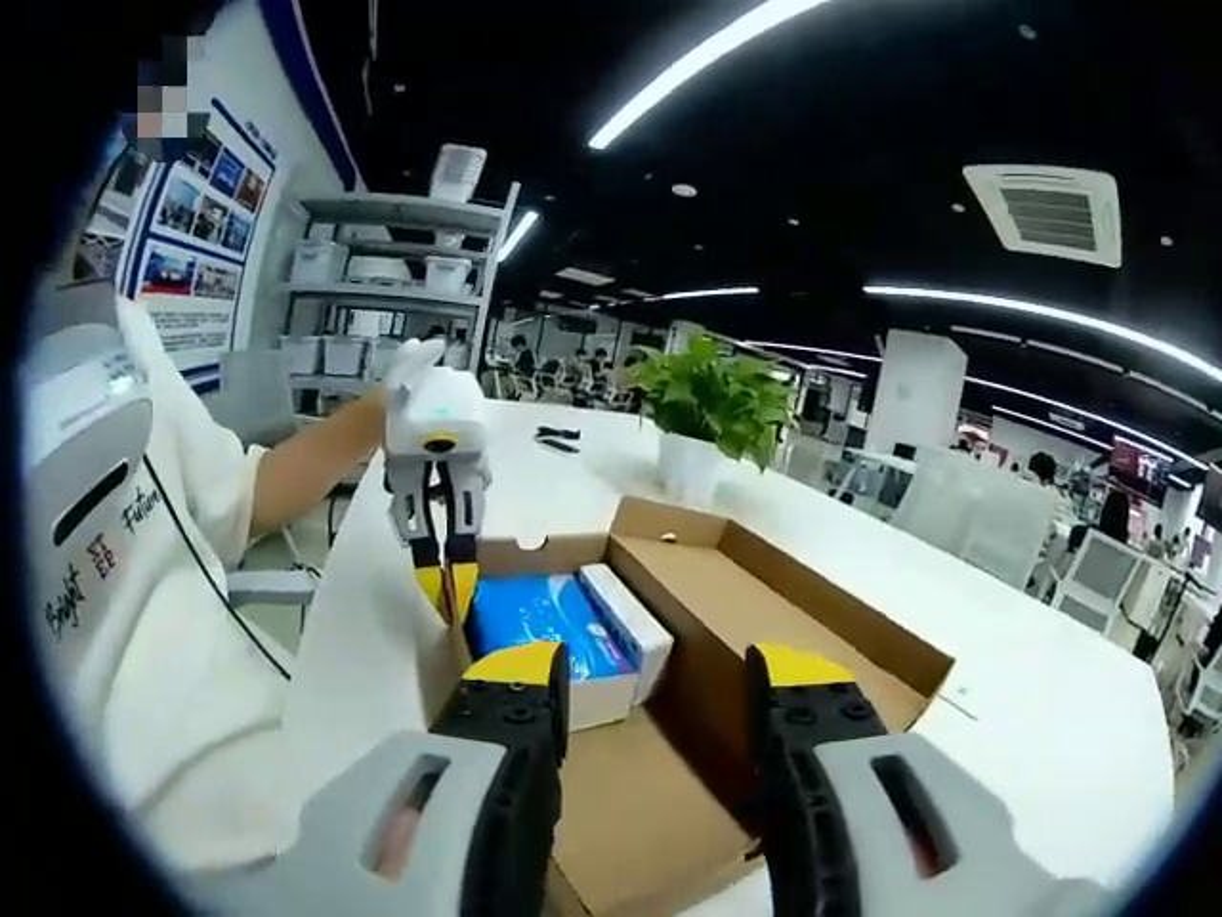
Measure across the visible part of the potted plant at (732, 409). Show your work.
Real size ≈ 27.4 cm
Opposite edges: (662, 430), (788, 394)
Size in the image = √((788 - 662)² + (430 - 394)²) = 131 px
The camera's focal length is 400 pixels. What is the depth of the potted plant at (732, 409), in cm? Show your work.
Depth = focal length · real size / size in the image = 400 · 27.4 / 131 = 83.7 cm
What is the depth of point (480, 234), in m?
2.245
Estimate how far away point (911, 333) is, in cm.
433.1
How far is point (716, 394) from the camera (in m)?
0.776
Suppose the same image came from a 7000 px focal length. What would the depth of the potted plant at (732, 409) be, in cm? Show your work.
Depth = focal length · real size / size in the image = 7000 · 27.4 / 131 = 1464.1 cm
